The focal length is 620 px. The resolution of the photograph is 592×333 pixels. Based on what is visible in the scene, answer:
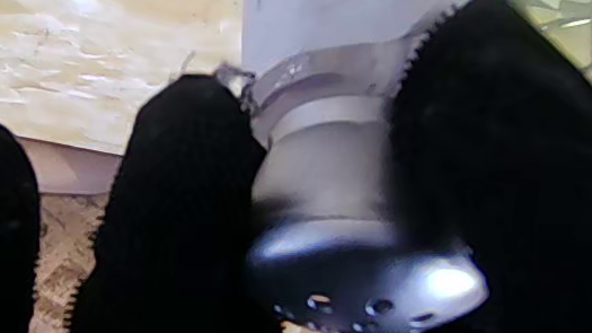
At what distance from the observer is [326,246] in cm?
8.8

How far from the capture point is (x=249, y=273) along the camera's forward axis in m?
0.096

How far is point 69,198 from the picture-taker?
39.0 centimetres

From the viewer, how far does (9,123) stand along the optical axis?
37.6 cm

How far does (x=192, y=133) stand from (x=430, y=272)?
4.1 centimetres

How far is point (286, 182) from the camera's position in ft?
0.311

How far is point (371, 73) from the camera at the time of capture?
9.9 centimetres

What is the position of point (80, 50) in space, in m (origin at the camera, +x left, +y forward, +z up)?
(0.099, 0.274, 0.053)

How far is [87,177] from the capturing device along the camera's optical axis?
0.399 meters

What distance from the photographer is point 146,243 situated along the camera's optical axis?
8.9 cm

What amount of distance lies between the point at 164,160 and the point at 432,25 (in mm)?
47

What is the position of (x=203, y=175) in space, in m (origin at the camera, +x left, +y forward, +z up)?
(0.014, 0.094, -0.001)

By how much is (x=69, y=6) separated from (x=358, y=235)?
0.636ft

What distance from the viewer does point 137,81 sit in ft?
0.996

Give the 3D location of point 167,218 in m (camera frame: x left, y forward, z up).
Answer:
(0.019, 0.090, -0.008)
